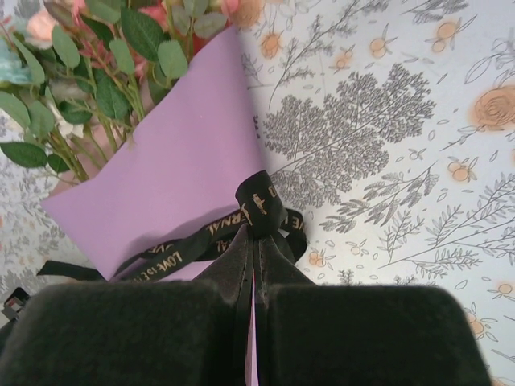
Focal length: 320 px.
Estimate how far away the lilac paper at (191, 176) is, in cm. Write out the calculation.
Real size ≈ 12.2 cm
Edges: (140, 123), (227, 213)
Size in pixels = √((227 − 140)² + (213 − 123)²) = 125 px
Distance = focal length × real size / size in pixels = 320 × 12.2 / 125 = 31.2 cm
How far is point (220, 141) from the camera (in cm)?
28.7
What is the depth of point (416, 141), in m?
0.25
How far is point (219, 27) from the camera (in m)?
0.28
